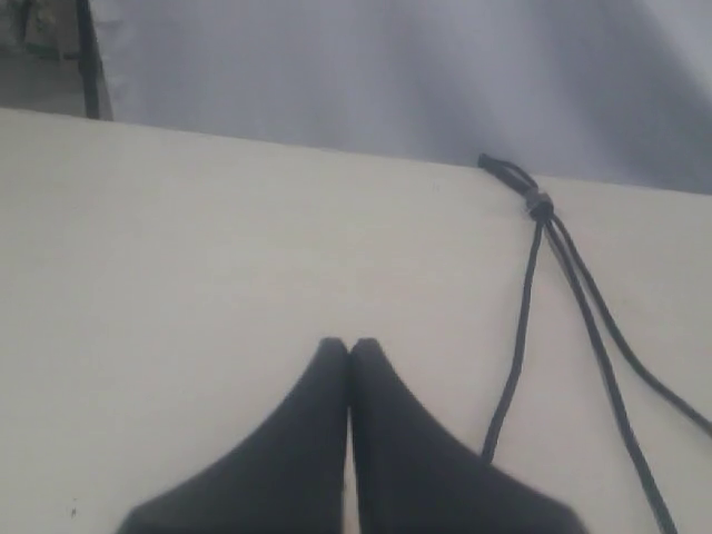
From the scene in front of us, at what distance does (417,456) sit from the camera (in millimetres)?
69

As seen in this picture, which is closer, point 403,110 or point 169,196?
point 169,196

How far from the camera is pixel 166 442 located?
0.31 meters

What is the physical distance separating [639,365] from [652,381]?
15mm

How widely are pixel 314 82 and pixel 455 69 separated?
0.24 metres

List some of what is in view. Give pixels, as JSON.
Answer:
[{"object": "strand", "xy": [517, 346]}]

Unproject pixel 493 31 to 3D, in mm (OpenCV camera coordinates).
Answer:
(226, -342, 893)

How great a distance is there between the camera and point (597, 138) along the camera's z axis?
990 mm

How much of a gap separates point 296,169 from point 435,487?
0.59m

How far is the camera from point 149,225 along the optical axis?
488mm

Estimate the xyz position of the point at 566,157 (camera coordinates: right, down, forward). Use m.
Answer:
(0.388, -0.156, 1.005)

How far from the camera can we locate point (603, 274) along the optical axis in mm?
538

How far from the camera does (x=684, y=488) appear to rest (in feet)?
1.10

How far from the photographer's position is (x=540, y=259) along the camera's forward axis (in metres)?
0.54

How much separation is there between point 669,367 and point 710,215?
0.38 meters

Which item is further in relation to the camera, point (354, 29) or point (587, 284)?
point (354, 29)

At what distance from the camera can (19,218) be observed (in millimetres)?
463

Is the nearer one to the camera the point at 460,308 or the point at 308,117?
the point at 460,308
